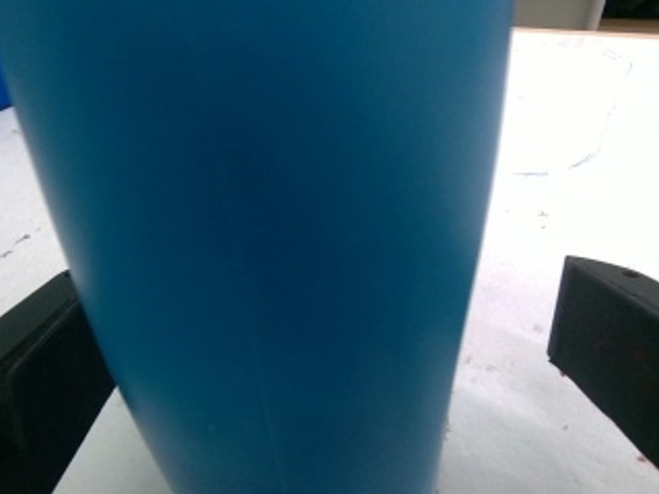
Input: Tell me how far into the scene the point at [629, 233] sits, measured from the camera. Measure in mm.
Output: 165 mm.
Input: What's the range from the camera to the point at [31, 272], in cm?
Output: 17.0 cm.
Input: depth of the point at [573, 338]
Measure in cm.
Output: 8.9 cm.
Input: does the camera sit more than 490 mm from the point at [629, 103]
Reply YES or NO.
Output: NO.
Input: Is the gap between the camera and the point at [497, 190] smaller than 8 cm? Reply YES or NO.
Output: NO.
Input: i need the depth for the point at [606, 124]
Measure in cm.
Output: 22.7 cm.
